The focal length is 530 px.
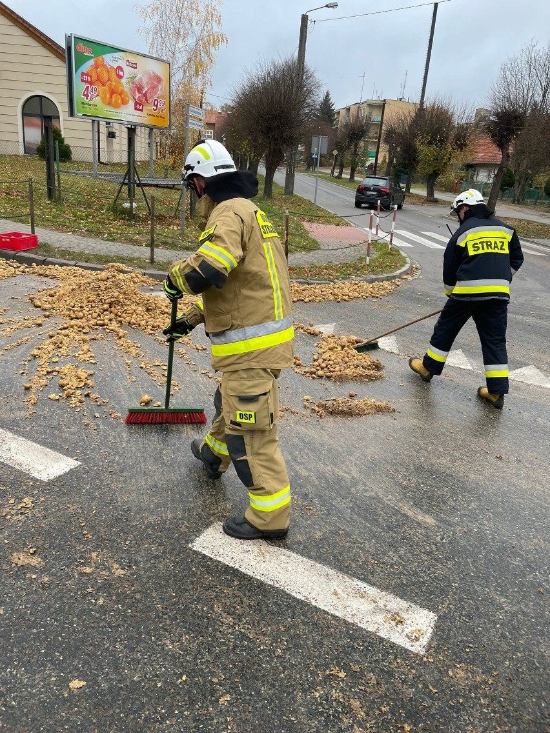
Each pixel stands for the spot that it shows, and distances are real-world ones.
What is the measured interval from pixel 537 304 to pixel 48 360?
8.77 meters

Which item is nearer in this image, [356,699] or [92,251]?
[356,699]

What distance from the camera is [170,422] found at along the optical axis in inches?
164

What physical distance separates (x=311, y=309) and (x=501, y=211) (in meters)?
29.1

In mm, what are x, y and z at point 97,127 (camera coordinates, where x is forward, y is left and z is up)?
(23922, 8009, 10771)

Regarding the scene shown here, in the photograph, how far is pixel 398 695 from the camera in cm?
210

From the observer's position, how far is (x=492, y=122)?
26922 mm

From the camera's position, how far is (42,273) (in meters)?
8.14

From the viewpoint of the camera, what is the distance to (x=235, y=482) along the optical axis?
138 inches

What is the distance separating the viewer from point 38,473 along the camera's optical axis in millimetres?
3330

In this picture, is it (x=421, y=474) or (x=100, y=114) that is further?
(x=100, y=114)

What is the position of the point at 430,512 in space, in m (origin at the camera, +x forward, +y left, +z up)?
(3.39, -0.99, -0.93)

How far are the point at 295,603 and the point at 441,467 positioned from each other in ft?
6.30

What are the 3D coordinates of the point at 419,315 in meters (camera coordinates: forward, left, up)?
(8.51, -2.31, 0.82)

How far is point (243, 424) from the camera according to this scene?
9.09 ft

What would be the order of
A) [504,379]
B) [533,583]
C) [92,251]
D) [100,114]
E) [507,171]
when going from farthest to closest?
[507,171] → [100,114] → [92,251] → [504,379] → [533,583]

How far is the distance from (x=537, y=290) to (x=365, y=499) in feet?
32.0

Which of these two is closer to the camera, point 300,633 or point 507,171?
point 300,633

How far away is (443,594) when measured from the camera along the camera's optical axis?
2.67m

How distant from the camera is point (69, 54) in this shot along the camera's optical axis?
48.9 ft

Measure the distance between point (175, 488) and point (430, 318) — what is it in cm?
626

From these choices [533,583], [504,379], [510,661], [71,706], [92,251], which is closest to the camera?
[71,706]

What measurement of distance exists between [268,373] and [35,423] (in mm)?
2101
